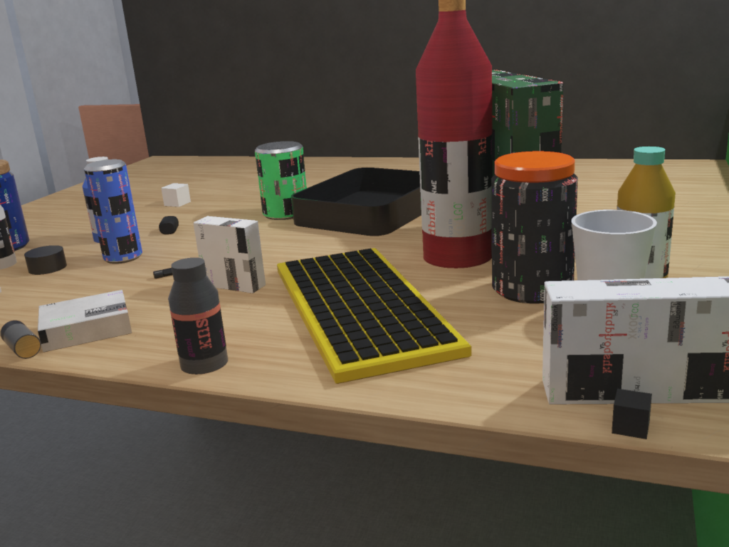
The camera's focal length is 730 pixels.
| the box at column 82, row 320 camera distance | 74.9 cm |
| the point at column 489, row 141 camera distance | 85.1 cm |
| the keyboard at column 368, row 316 camera distance | 73.1 cm |
| the point at column 328, row 112 camera distance | 151.2 cm |
| the plug at column 169, row 225 camera distance | 109.2 cm |
